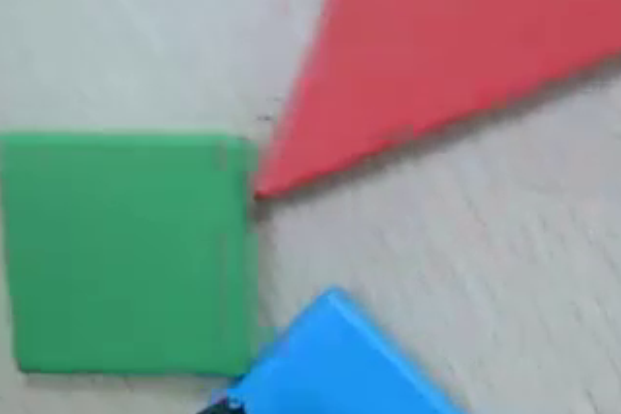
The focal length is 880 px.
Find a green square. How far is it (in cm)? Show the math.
Position in the image: (129, 234)
Edge pixels: (5, 252), (254, 255)
Size in pixels = sqrt((254 - 5)**2 + (255 - 252)**2) = 249 px
True size ~ 3.8 cm
Depth = focal length * true size / size in pixels = 880 * 3.8 / 249 = 13.4 cm
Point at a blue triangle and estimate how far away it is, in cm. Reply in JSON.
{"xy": [330, 385], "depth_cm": 13.8}
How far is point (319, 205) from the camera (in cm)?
13.8
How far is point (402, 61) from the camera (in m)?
0.130
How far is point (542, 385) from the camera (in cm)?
14.7
